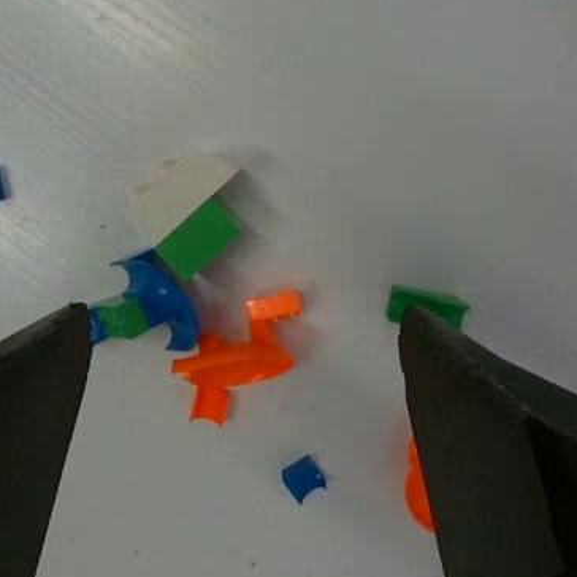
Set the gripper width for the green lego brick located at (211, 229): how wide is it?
1.9 centimetres or so.
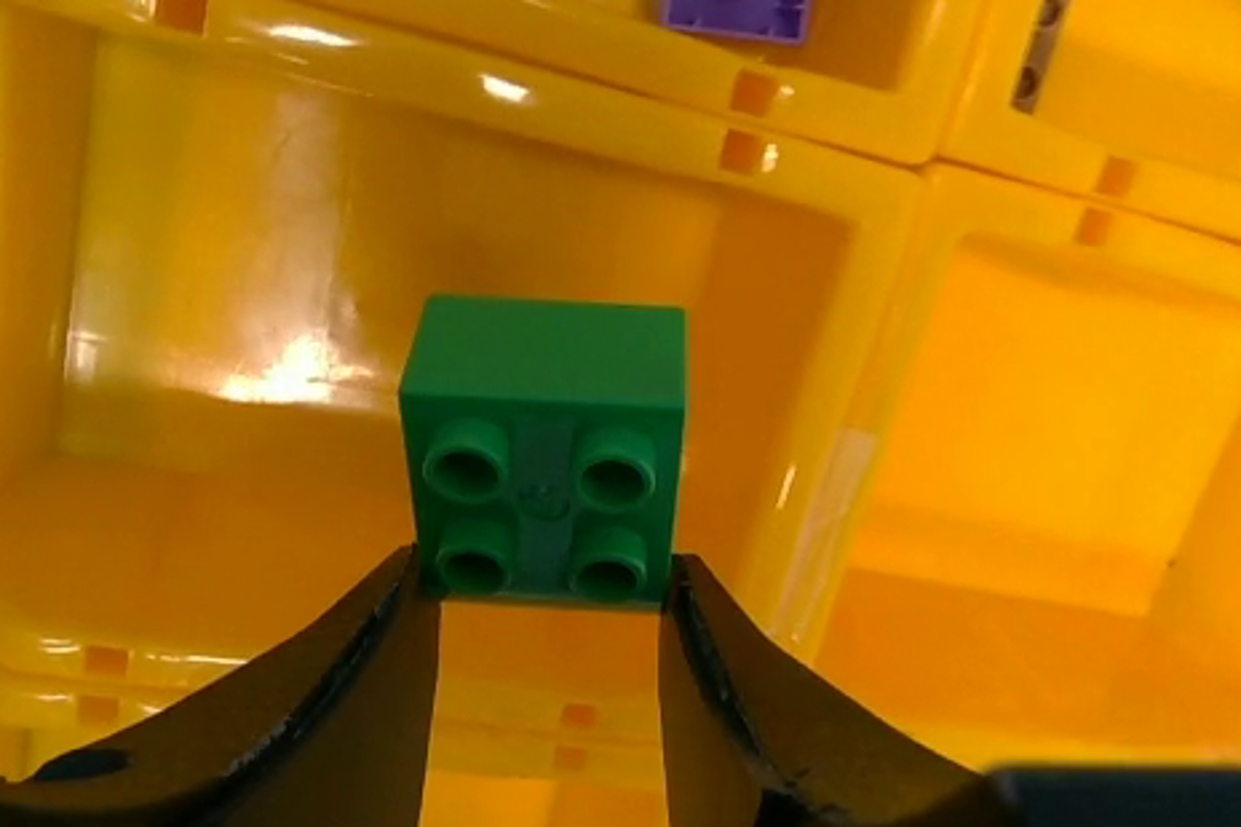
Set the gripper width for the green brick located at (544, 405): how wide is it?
3.1 centimetres or so.
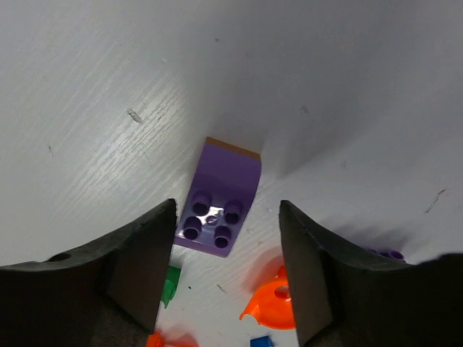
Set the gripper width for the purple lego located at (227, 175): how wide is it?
3.1 centimetres or so.
